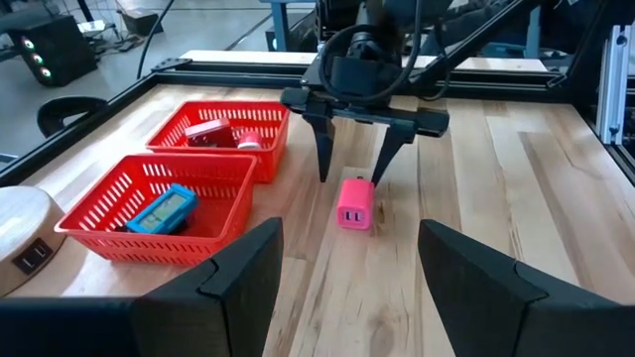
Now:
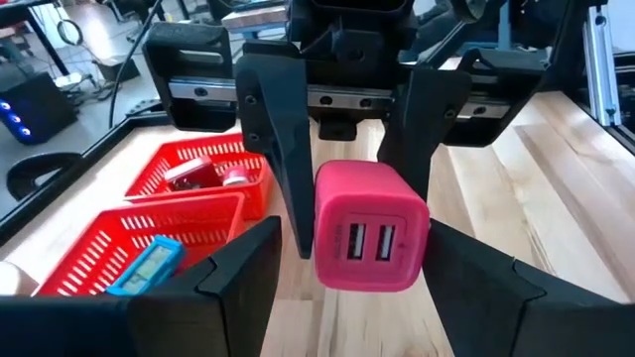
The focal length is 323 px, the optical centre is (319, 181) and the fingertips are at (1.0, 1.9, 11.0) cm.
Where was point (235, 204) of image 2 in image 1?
[247, 166]
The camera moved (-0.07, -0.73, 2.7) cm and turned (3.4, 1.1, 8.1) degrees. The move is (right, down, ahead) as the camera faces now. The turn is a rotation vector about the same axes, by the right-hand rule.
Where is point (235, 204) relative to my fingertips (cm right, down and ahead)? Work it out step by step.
Match in image 1: (247, 166)
Lens distortion: small
Corrected for the turn = (247, 166) rotated by (-3.4, -1.1, -8.1) degrees = (240, 196)
Parallax in y = 196 - 204 = -8 px, too small to triangulate
Depth: about 30.7 cm
Right of the camera = (x - centre x) * depth / focal length = (235 - 319) * 30.7 / 323 = -8.0 cm
Down from the camera = (y - centre y) * depth / focal length = (204 - 181) * 30.7 / 323 = 2.2 cm
From the fingertips = (right, down, depth) - fingertips = (-8.0, 2.2, 30.7) - (1.0, 1.9, 11.0) = (-9.0, 0.3, 19.7) cm
Between the fingers? no
